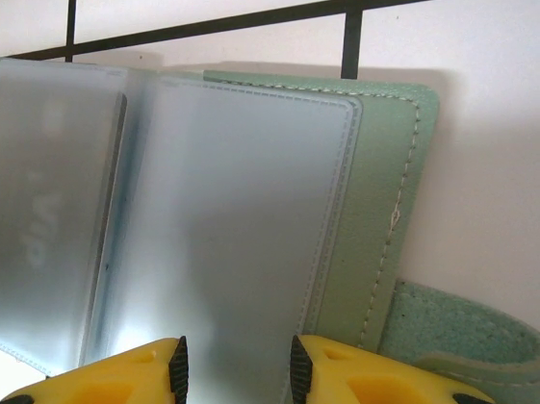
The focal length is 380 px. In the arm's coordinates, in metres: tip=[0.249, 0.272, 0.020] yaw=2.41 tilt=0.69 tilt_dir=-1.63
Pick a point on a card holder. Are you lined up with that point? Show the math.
Card holder: pixel (386, 194)
Going straight down, the gripper lands at: (241, 355)
Gap right in the picture ~ 0.035 m
Gap up in the picture ~ 0.038 m
Picture right, in the arm's axes = (cos(yaw), sin(yaw)) = (cos(2.41), sin(2.41)) = (-0.744, 0.668)
Picture up, in the arm's axes = (-sin(yaw), cos(yaw)) = (-0.668, -0.744)
Move = gap right * picture right + gap up * picture up = 0.035 * (-0.744, 0.668) + 0.038 * (-0.668, -0.744) = (-0.051, -0.005) m
Target = tip + move = (0.249, 0.272) + (-0.051, -0.005) = (0.198, 0.267) m
Length of the move = sqrt((-0.051)**2 + (-0.005)**2) = 0.051 m
Lined up (within 0.02 m)? 0.051 >= 0.02, so no
